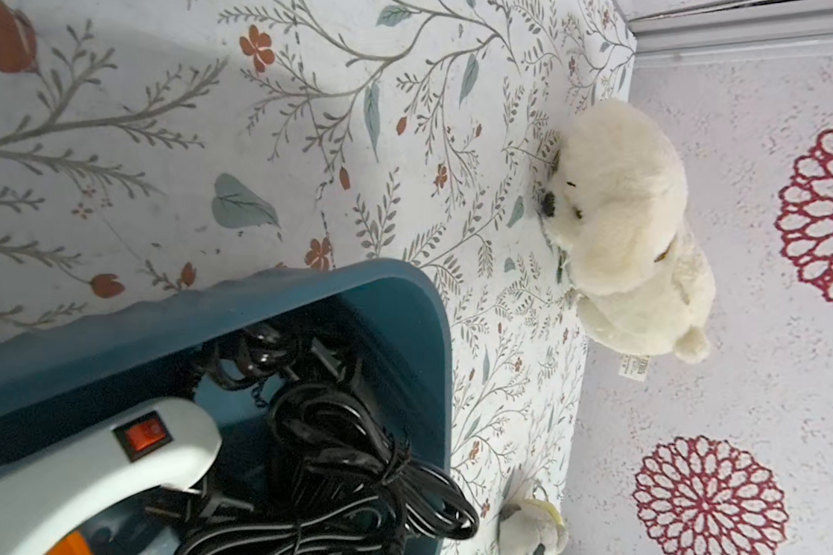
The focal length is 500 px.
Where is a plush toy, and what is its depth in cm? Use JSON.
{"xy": [614, 200], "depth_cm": 37.0}
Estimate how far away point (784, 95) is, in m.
0.55
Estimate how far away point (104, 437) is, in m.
0.13
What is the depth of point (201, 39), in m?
0.16
